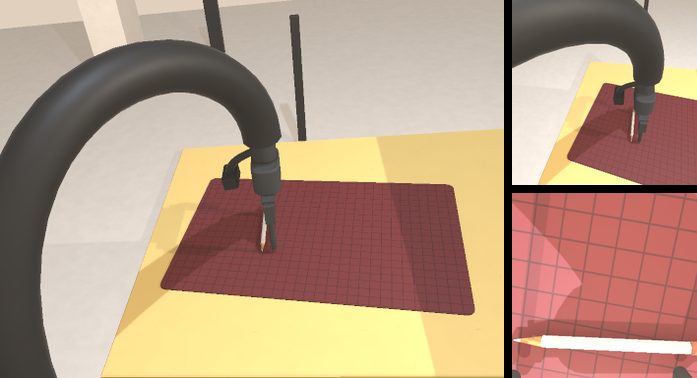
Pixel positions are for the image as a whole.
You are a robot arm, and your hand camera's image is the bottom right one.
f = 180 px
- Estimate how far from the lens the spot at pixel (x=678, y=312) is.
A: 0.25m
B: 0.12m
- B
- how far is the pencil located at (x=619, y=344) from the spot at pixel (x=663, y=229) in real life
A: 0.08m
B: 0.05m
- A
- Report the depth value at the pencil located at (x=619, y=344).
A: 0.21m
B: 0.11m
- B
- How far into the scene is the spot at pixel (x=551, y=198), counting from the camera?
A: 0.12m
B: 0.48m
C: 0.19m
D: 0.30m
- A
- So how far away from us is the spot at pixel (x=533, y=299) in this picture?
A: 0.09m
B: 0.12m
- B
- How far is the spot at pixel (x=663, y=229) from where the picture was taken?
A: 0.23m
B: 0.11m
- B
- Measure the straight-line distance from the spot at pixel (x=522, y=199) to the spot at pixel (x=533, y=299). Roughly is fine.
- 0.06m
